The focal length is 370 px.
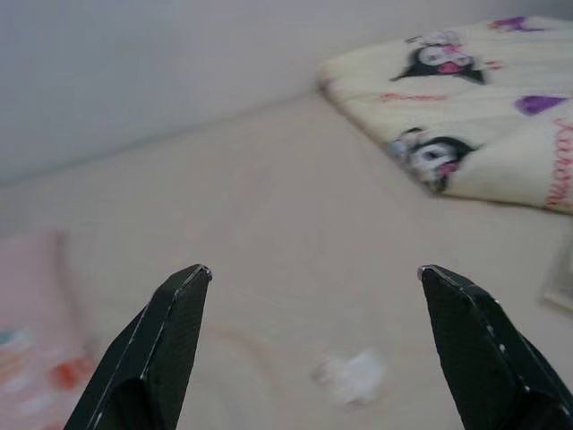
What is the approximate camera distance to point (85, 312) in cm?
57.6

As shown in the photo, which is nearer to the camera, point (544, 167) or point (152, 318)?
point (152, 318)

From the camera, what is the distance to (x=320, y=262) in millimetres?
586

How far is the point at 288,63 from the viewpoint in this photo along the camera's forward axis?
945 millimetres

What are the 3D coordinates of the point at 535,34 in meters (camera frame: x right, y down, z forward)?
(0.627, -0.456, 0.925)

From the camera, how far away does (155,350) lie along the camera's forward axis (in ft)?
0.238

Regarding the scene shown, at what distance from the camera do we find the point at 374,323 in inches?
19.54

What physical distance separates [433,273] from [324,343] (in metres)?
0.412

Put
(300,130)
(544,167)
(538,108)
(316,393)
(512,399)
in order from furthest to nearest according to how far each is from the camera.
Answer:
1. (300,130)
2. (538,108)
3. (544,167)
4. (316,393)
5. (512,399)

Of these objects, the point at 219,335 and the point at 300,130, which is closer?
the point at 219,335

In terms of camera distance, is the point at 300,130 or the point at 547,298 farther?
the point at 300,130

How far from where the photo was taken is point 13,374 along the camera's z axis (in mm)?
391

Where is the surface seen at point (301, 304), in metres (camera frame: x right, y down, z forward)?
(0.019, 0.131, 0.536)

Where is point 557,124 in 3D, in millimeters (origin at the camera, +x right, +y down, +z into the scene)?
(419, -140, 568)

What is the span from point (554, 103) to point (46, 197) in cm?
110.4

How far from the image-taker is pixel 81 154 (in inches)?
35.72

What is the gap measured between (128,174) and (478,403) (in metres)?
0.887

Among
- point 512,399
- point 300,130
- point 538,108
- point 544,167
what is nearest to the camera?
point 512,399

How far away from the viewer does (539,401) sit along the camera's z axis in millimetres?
65

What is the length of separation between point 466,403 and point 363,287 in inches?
18.34

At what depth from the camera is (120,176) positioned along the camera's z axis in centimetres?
85.4

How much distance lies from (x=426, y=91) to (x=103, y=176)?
2.549ft

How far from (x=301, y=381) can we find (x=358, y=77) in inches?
28.95
